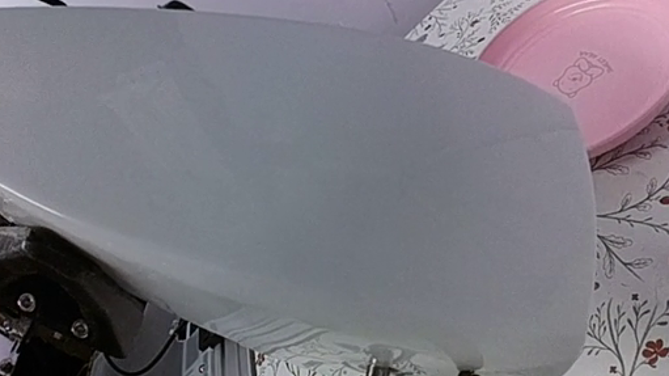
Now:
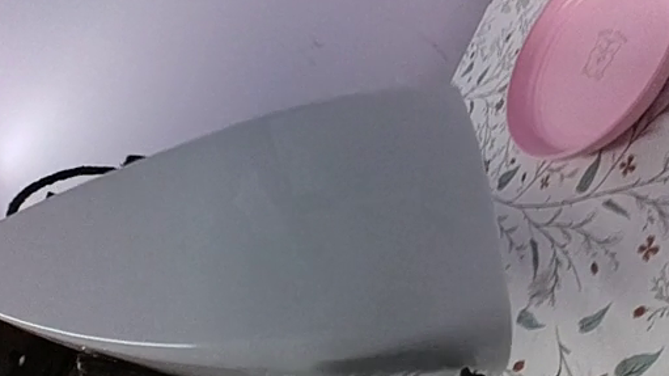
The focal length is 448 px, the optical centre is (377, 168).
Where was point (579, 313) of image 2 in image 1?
hidden
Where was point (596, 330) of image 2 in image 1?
hidden
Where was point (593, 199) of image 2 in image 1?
hidden
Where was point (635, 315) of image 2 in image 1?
hidden
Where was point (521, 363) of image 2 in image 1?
hidden
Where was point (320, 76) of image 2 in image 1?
out of view
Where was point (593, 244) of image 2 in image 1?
hidden
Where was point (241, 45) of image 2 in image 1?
out of view
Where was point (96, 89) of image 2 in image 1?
out of view
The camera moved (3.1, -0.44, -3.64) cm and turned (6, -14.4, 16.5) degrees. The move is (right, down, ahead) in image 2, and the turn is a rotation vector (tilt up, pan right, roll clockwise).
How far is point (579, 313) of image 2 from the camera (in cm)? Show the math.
Same point in image 1: hidden, so can't triangulate
Estimated depth ~ 24.5 cm
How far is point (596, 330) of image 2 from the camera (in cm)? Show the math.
Same point in image 1: hidden, so can't triangulate
Estimated depth ~ 22.6 cm
